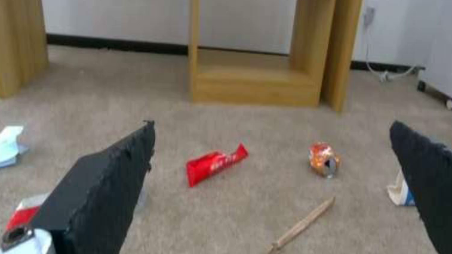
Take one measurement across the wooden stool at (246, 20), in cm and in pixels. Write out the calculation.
Actual size ≈ 58.6 cm
Opposite edges: (191, 18), (331, 25)
Apparent size = √((331 - 191)² + (25 - 18)²) = 140 px
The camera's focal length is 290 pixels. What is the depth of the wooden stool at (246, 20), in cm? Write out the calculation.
Depth = focal length × actual size / apparent size = 290 × 58.6 / 140 = 121.4 cm
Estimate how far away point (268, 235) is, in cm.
66.1
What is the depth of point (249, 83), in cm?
122.1
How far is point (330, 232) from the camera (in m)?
0.699
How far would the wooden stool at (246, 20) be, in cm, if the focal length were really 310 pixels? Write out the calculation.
Depth = focal length × actual size / apparent size = 310 × 58.6 / 140 = 129.8 cm
